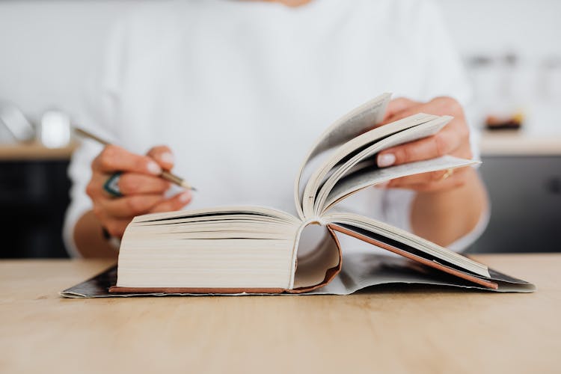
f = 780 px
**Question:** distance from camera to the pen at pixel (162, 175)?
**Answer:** About 74.4 cm from the camera.

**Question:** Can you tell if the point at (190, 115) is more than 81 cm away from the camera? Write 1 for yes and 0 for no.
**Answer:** 1

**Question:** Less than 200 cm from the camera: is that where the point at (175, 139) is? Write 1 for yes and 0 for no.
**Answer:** 1

